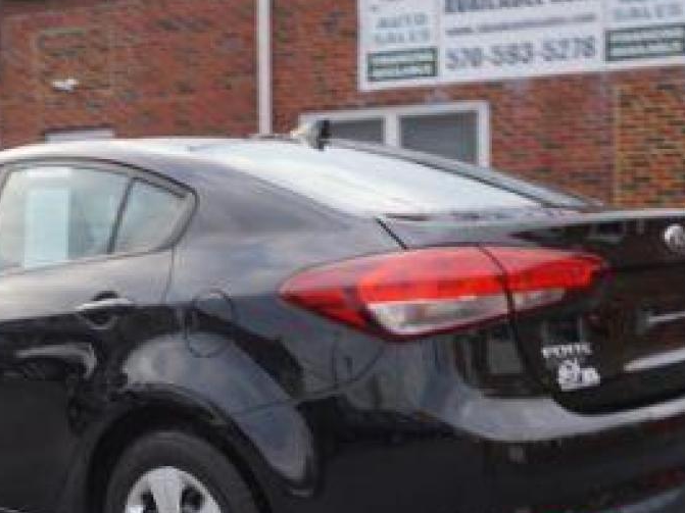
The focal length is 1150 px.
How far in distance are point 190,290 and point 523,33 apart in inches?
356

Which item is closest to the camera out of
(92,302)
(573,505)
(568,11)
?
(573,505)

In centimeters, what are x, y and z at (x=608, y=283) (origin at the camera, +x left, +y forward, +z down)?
(-67, 305, 7)

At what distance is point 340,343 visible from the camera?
2.83 metres

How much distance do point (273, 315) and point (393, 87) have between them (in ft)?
30.8

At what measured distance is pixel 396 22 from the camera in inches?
474

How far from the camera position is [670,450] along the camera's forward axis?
304 centimetres

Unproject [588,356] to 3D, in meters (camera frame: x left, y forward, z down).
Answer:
(-0.60, 2.94, 0.25)

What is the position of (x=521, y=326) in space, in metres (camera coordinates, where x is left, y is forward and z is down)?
(-0.42, 2.82, 0.17)

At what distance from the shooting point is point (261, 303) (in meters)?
2.97

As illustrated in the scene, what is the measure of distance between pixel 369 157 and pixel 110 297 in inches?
42.1

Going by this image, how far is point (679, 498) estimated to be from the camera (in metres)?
3.05

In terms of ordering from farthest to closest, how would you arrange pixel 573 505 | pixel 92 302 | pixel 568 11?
pixel 568 11, pixel 92 302, pixel 573 505

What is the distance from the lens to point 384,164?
12.5 ft

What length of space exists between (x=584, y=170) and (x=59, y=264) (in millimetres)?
8525

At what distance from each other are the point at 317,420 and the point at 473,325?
0.44 meters

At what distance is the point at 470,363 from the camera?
108 inches

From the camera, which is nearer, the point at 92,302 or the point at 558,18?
the point at 92,302

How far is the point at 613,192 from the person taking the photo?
11.4 metres

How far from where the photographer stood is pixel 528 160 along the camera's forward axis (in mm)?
11616

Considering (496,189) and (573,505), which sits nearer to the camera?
(573,505)

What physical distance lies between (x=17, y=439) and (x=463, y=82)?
8.97 meters

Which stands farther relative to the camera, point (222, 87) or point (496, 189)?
point (222, 87)
